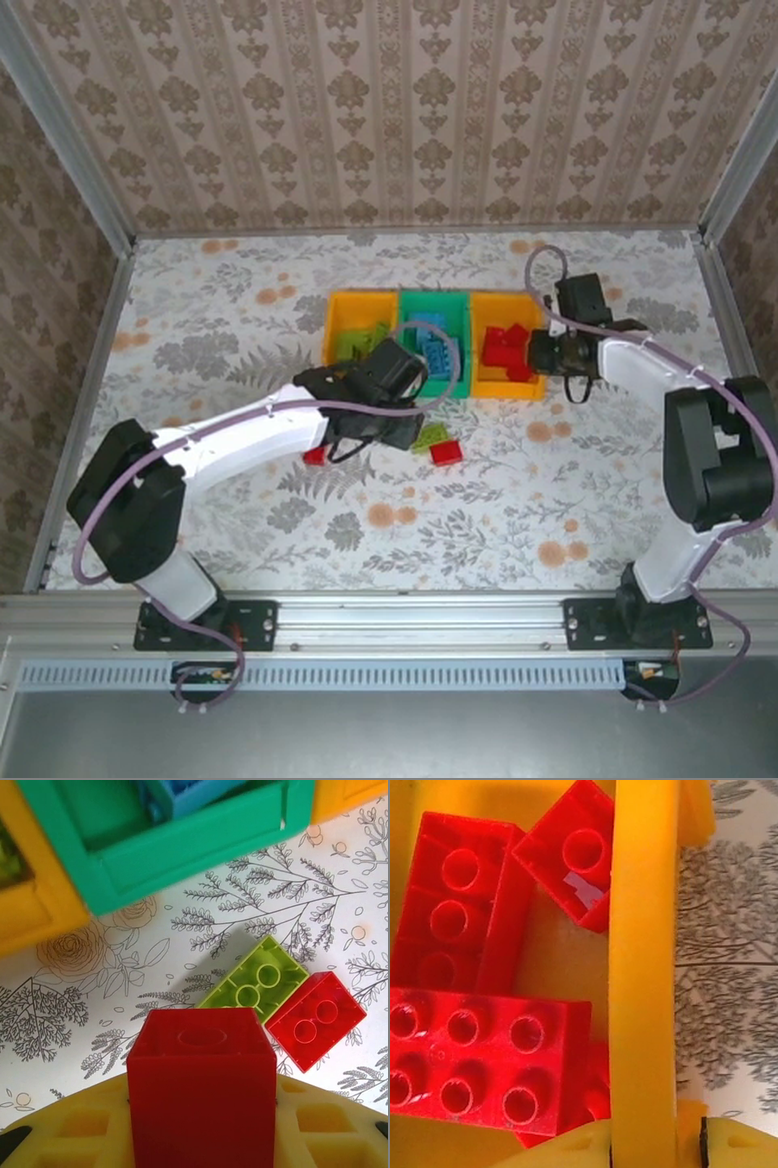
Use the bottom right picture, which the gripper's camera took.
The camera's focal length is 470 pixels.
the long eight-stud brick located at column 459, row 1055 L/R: left
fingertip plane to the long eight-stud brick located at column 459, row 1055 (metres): 0.022
